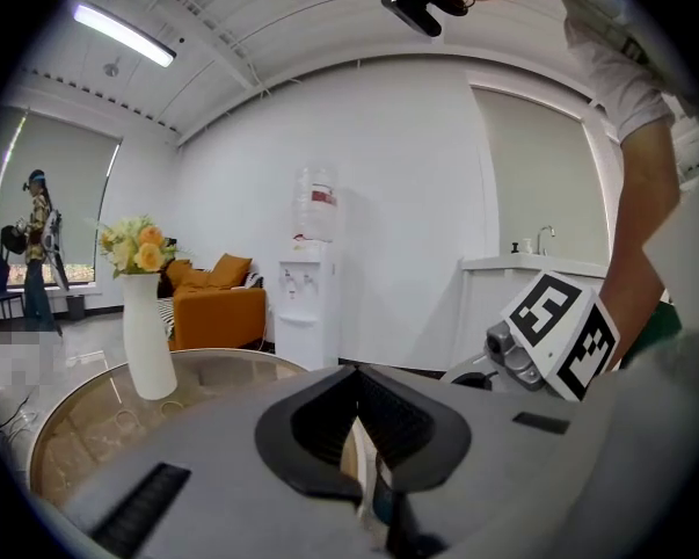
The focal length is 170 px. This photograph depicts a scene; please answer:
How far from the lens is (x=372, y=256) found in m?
1.104

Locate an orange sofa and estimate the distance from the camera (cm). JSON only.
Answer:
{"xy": [216, 305], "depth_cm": 94.0}

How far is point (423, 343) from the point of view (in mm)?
1031

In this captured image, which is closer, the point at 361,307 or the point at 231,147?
the point at 361,307

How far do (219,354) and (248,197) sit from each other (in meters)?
1.484

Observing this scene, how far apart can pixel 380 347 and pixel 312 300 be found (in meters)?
0.564

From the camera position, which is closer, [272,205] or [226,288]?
[226,288]

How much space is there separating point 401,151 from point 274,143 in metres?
1.193

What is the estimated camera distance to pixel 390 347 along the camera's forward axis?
1092mm

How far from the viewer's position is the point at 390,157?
3.433 ft

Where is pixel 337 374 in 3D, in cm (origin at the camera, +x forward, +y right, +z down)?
(10.1, -0.7, 5.8)

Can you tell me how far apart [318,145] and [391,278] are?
1.206m

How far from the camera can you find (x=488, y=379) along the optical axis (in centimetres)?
12.2

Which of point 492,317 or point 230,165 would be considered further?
point 230,165

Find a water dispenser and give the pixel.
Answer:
[312,292]

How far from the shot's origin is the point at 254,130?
1.427 metres

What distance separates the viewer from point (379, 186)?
1075 mm

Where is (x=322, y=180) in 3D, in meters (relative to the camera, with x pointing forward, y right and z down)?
(0.915, -0.155, -0.567)

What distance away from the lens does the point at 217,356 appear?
0.424m
